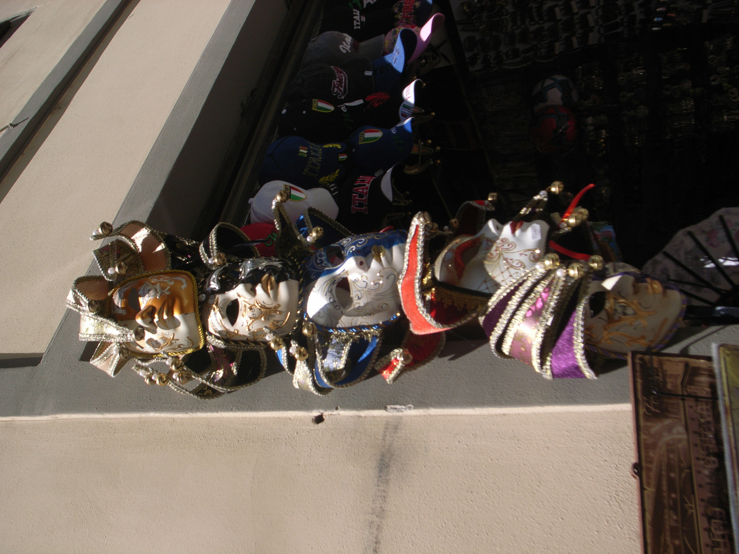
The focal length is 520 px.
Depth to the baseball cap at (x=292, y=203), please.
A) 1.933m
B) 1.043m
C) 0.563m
B
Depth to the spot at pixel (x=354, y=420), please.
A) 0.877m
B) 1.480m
A
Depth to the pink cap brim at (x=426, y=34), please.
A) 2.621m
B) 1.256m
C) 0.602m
B
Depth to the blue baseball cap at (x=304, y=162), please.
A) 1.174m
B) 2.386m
A
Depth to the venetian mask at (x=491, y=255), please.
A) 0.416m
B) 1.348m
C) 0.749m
C
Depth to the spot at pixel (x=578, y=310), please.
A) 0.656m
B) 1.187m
A
